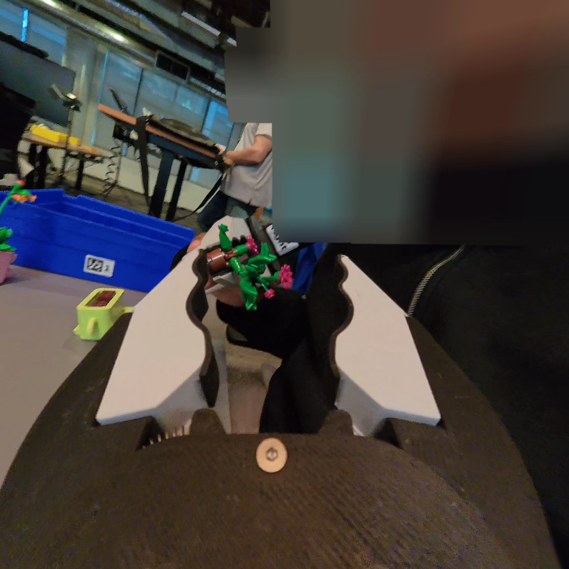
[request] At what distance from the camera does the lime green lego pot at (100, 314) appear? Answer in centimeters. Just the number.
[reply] 29.5
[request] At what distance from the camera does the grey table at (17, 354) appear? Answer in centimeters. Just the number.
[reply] 25.0
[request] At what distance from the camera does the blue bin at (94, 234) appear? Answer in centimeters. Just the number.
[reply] 39.5
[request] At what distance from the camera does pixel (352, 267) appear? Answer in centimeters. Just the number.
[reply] 11.9
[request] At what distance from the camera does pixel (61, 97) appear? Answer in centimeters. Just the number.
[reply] 276.8
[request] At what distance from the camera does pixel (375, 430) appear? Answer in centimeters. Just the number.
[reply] 6.8
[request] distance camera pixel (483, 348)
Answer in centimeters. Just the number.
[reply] 18.9
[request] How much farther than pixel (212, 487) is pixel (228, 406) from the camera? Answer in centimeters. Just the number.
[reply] 24.6
